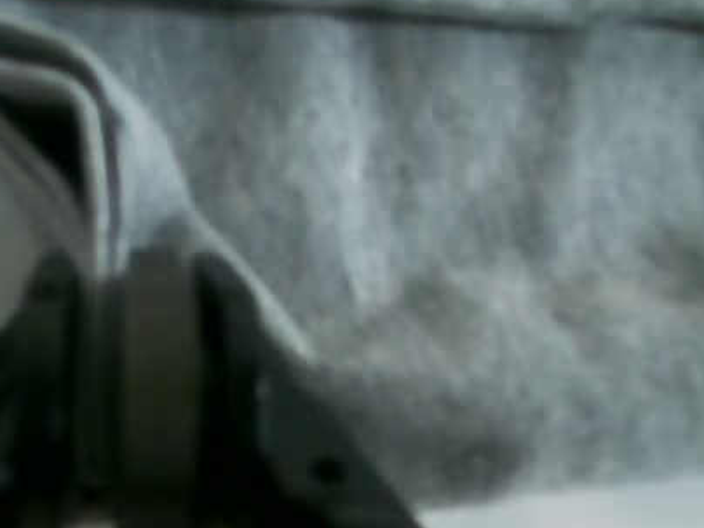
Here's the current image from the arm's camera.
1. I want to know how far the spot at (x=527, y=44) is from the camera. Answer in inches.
5.4 in
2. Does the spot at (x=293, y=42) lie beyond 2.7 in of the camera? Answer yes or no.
yes
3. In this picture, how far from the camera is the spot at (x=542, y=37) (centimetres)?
13.9 cm
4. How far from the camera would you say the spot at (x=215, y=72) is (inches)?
4.8 in
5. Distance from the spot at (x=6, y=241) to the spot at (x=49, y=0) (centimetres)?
3.1 cm
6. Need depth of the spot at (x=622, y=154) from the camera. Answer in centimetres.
13.8 cm
